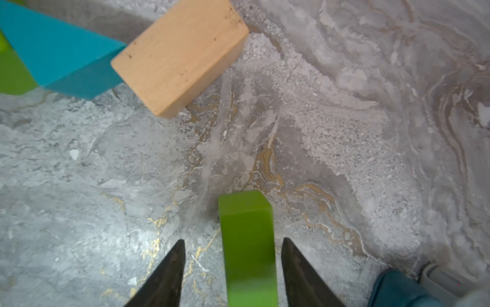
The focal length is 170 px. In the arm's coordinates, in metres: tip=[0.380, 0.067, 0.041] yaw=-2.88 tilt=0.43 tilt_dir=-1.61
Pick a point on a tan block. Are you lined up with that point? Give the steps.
Tan block: at (189, 46)
Going straight down, the gripper lands at: (236, 249)
Gap right in the image: about -0.024 m
Gap up in the image: about 0.096 m
Image right, in the arm's axes = (cos(yaw), sin(yaw)) = (cos(-2.88), sin(-2.88)) = (-0.966, -0.259)
Image up, in the arm's axes = (-sin(yaw), cos(yaw)) = (0.259, -0.966)
Move = gap right * image right + gap up * image up = -0.024 * (-0.966, -0.259) + 0.096 * (0.259, -0.966) = (0.048, -0.087) m
New position = tip + move = (0.380, 0.067) + (0.048, -0.087) = (0.428, -0.020) m
Length of the move = sqrt(0.048^2 + (-0.087)^2) = 0.099 m
Lined up (within 0.02 m)? 0.099 >= 0.02, so no
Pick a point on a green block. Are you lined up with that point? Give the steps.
Green block: at (245, 209)
Going straight down, the gripper lands at: (236, 249)
Gap right in the image: about 0.005 m
Gap up in the image: about 0.022 m
Image right, in the arm's axes = (cos(yaw), sin(yaw)) = (cos(-2.88), sin(-2.88)) = (-0.966, -0.259)
Image up, in the arm's axes = (-sin(yaw), cos(yaw)) = (0.259, -0.966)
Move = gap right * image right + gap up * image up = 0.005 * (-0.966, -0.259) + 0.022 * (0.259, -0.966) = (0.001, -0.023) m
New position = tip + move = (0.380, 0.067) + (0.001, -0.023) = (0.381, 0.044) m
Length of the move = sqrt(0.001^2 + (-0.023)^2) = 0.023 m
Lined up (within 0.02 m)? 0.023 >= 0.02, so no
